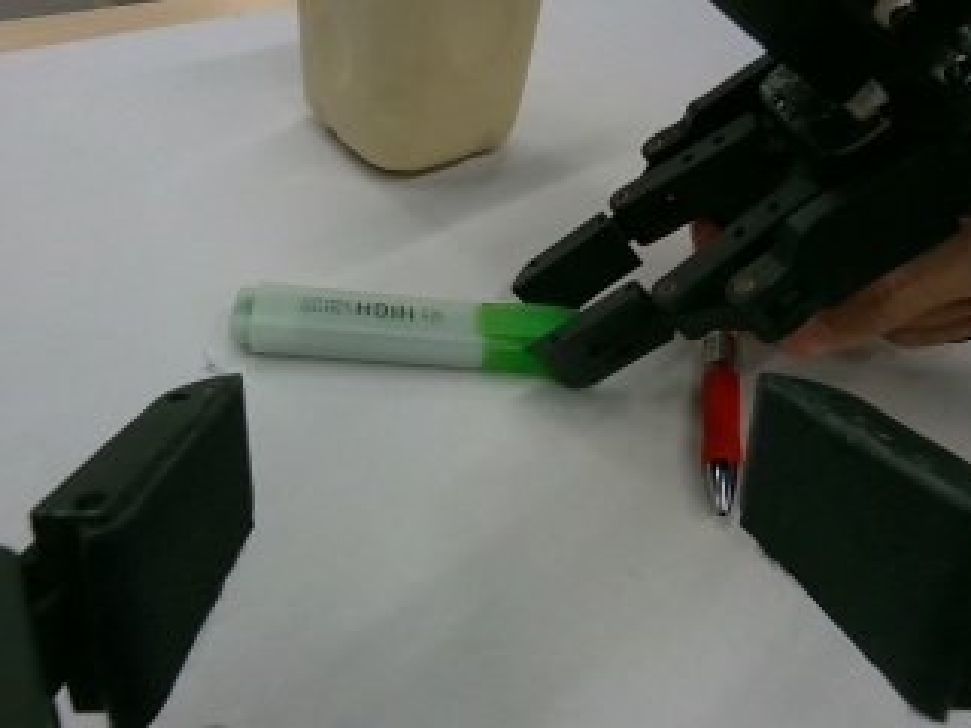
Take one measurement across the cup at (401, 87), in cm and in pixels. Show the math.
Physical size ≈ 9.9 cm
Opposite edges: (304, 87), (523, 87)
Size in the image = 523 - 304 = 219 px
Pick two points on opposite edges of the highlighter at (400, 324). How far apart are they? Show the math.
Physical size ≈ 2.1 cm
Opposite edges: (398, 363), (403, 299)
Size in the image = √((403 - 398)² + (363 - 299)²) = 64 px
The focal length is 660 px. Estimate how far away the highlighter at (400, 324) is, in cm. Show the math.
Distance from the camera = focal length × physical size / size in the image = 660 × 2.1 / 64 = 21.7 cm
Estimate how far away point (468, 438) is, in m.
0.203
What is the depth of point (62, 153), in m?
0.282
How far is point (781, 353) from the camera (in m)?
0.246
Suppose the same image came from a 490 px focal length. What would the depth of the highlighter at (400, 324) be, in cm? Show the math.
Distance from the camera = focal length × physical size / size in the image = 490 × 2.1 / 64 = 16.1 cm
